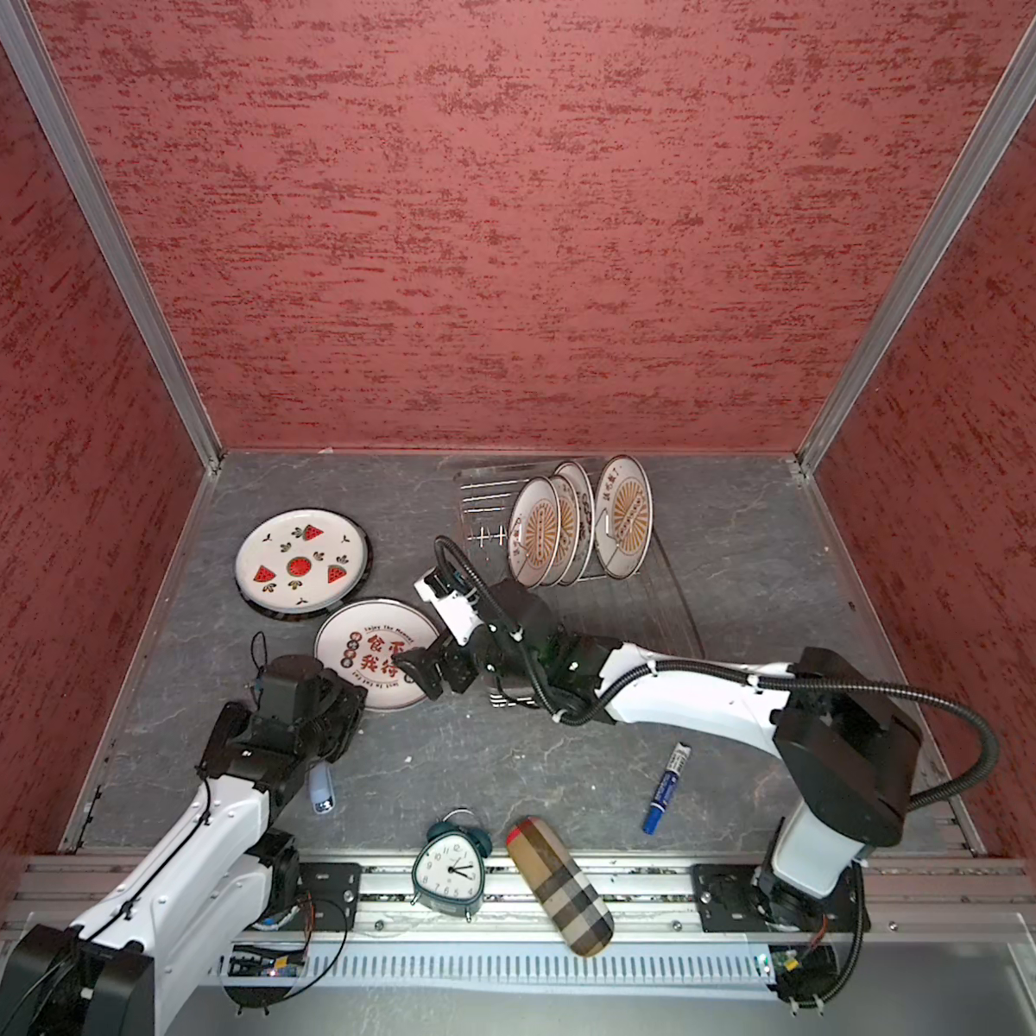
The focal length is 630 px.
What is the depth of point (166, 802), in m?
0.825
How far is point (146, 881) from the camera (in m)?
0.478
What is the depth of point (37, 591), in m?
0.786
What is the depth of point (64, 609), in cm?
84.0
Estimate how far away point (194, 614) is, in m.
1.024
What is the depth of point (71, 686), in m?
0.853
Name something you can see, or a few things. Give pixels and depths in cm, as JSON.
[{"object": "watermelon pattern plate", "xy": [299, 560], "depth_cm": 104.2}, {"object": "dark striped rim plate", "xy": [299, 563], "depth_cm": 103.9}, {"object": "teal alarm clock", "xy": [448, 867], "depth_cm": 73.6}, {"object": "plaid cylindrical case", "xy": [588, 927], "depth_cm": 70.4}, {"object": "aluminium front rail", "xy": [653, 901], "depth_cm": 76.7}]
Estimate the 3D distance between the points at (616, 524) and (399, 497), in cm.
40.6
